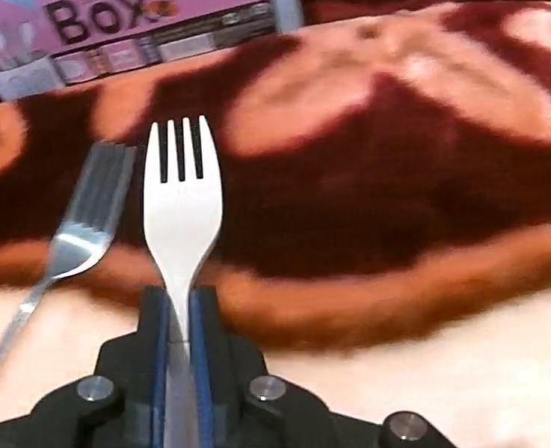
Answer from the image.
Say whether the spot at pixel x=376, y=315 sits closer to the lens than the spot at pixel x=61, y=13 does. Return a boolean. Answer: true
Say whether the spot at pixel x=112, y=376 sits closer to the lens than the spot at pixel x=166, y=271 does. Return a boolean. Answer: true
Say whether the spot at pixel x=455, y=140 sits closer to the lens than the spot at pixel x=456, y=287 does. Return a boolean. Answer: false
